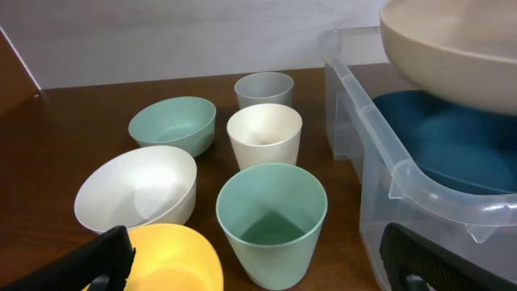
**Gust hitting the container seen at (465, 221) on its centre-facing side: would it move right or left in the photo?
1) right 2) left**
1

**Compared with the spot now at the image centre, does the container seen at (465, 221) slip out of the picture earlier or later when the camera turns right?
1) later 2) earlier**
1

